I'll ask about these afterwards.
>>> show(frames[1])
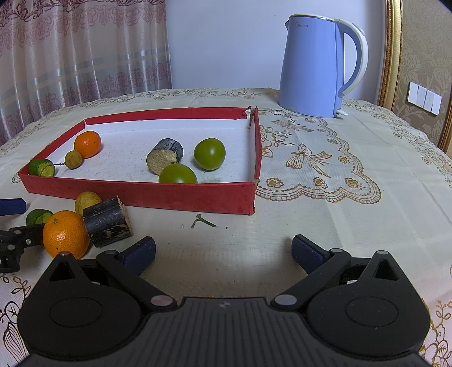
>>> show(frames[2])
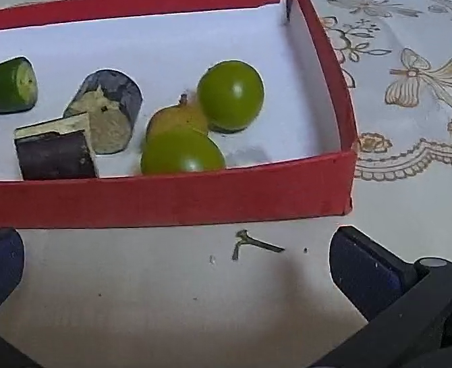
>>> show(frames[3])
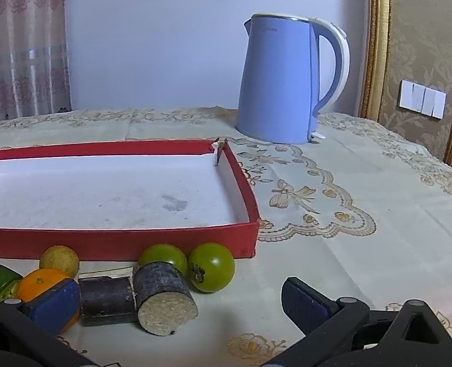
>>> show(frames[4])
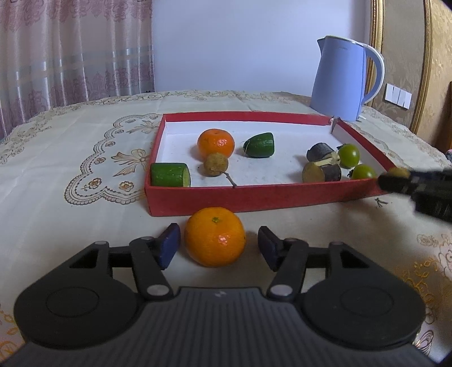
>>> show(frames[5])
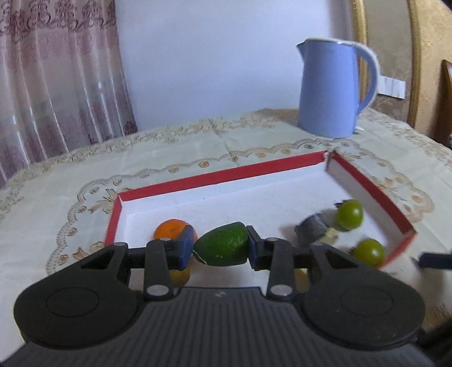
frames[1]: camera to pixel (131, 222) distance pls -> Approximately 172 mm.
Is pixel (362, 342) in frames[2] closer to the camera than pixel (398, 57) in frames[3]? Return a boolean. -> True
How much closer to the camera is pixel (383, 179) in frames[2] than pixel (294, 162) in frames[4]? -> 41 mm.
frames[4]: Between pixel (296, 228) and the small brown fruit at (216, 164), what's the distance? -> Approximately 103 mm.
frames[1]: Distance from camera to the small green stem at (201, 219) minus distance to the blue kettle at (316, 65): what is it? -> Approximately -169 mm.
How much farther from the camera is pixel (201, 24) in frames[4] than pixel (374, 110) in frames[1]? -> 427 mm.
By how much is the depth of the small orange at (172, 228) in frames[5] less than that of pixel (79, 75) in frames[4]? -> 500 mm.
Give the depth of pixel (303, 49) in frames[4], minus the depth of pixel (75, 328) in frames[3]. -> 721 mm.
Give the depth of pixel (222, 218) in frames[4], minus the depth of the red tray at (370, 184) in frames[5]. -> -87 mm.
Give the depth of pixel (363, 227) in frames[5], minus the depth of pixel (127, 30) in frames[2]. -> -130 mm.
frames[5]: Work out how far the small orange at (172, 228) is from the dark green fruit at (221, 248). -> Approximately 77 mm.
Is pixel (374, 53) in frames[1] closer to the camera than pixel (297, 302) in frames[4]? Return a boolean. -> False
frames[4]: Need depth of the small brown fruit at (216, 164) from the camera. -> Approximately 219 mm.
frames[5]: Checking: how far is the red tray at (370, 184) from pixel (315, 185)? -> Approximately 80 mm.
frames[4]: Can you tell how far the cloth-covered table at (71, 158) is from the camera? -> Approximately 254 mm.
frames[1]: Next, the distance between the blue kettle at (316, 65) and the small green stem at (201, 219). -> Approximately 382 mm.
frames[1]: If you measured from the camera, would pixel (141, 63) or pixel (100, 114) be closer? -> Pixel (100, 114).
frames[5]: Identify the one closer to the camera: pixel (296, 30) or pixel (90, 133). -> Pixel (296, 30).
